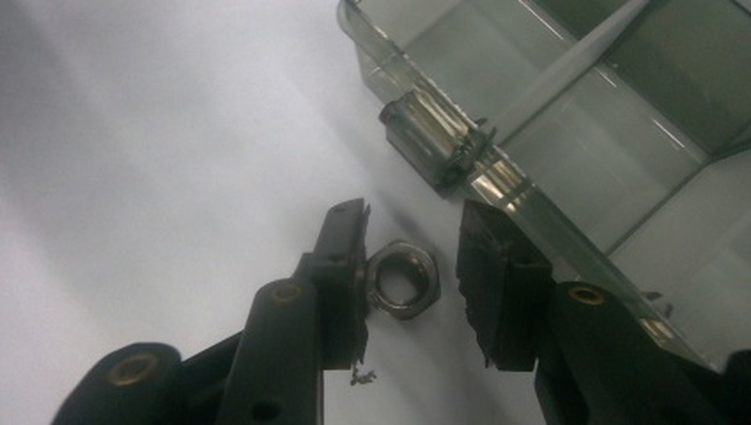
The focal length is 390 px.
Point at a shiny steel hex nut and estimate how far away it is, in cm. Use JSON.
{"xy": [402, 259], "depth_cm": 11.0}
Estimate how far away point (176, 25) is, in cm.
14.1
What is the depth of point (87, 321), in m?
0.123
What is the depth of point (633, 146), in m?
0.121
